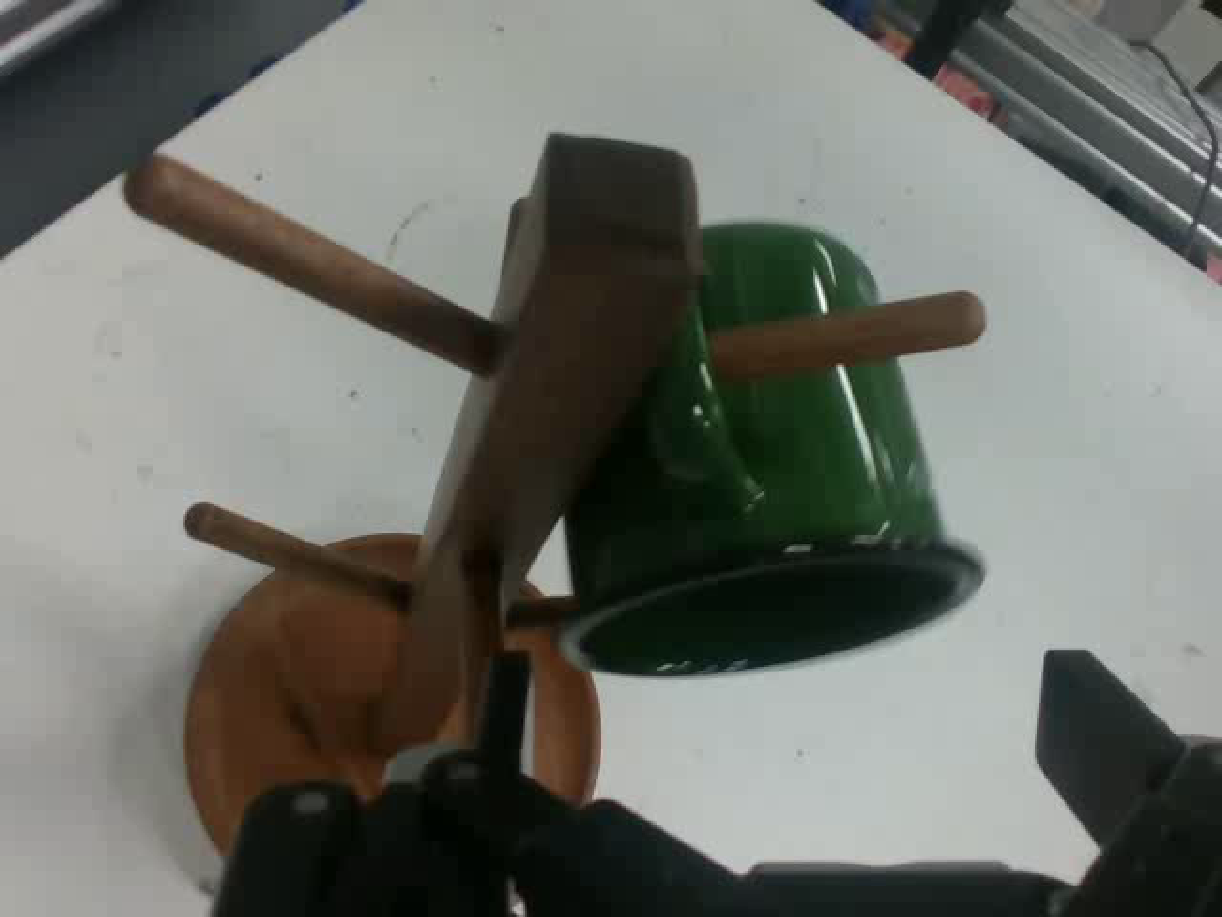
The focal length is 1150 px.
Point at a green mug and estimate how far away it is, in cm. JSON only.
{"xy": [753, 526], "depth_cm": 20.3}
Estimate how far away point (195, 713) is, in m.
0.407
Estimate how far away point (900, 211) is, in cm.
63.3
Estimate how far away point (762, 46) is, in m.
0.665
